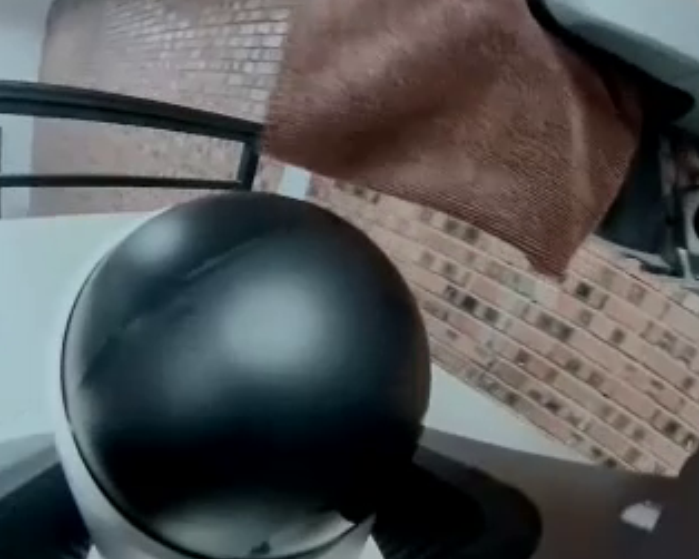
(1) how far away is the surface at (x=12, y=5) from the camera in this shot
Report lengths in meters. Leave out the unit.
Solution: 2.225
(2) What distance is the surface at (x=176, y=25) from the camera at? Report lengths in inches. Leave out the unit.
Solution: 58.0
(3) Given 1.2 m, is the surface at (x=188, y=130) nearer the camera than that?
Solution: Yes.
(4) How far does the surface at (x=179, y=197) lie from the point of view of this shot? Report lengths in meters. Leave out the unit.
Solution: 1.687
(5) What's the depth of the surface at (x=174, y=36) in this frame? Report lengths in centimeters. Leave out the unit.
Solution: 149.3
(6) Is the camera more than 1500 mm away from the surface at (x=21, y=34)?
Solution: Yes.
